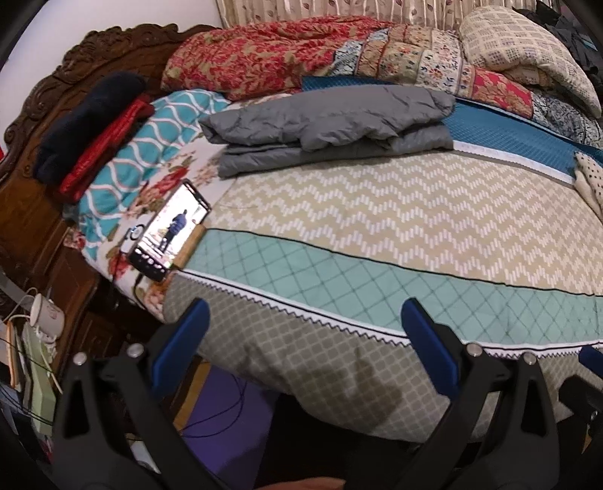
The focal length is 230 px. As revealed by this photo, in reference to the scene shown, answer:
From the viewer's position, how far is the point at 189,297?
0.881ft

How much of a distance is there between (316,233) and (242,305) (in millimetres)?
126

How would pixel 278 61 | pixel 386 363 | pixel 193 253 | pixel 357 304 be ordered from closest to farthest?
1. pixel 386 363
2. pixel 357 304
3. pixel 193 253
4. pixel 278 61

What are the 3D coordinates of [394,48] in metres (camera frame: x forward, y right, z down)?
(0.501, 0.278, -0.592)

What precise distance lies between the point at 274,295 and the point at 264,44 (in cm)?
91.1

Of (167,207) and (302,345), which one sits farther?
(167,207)

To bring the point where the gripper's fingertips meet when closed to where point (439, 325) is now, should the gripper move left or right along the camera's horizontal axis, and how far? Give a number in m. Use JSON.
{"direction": "right", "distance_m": 0.054}

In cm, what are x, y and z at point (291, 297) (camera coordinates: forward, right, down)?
(24.3, -1.5, 6.3)

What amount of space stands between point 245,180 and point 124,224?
312mm

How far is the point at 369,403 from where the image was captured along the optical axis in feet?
0.557

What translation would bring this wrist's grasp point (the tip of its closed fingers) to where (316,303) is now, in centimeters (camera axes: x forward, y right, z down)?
(10.8, 1.2, 3.4)

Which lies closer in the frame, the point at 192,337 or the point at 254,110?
the point at 192,337

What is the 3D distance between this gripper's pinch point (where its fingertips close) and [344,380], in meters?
0.119

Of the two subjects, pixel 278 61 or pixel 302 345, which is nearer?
pixel 302 345

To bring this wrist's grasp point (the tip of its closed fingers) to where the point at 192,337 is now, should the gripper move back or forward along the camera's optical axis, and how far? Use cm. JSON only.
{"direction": "back", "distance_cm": 4.7}

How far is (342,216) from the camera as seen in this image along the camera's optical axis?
0.306 meters

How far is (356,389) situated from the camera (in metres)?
0.179

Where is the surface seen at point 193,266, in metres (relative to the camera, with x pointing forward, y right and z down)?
(0.311, -0.164, 0.042)

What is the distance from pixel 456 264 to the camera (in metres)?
0.237

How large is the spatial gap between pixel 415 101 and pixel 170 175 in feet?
1.911

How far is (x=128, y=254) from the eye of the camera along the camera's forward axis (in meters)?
0.258

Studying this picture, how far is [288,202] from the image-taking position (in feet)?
1.097

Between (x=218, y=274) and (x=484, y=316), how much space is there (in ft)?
1.064

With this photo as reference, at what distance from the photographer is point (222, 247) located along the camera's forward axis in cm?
30.9

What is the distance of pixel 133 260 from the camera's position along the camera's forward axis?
0.861 feet

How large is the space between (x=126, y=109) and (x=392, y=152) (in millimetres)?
721

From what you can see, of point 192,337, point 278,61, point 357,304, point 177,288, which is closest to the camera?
point 192,337
